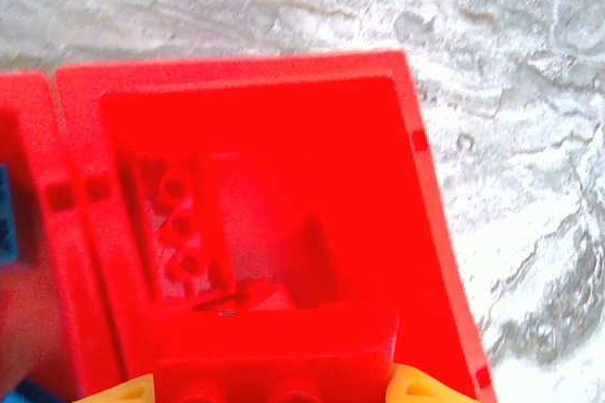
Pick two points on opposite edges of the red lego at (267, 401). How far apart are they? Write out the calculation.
Real span: about 4.0 cm
Edges: (156, 401), (383, 401)
Apparent span = 383 - 156 = 227 px
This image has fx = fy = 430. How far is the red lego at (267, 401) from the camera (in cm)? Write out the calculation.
Distance from the camera = focal length * real span / apparent span = 430 * 4.0 / 227 = 7.6 cm
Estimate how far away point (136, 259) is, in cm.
11.5
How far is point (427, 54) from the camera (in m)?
0.26
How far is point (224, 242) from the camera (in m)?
0.18
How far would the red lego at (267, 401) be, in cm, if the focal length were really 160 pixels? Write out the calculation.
Distance from the camera = focal length * real span / apparent span = 160 * 4.0 / 227 = 2.8 cm
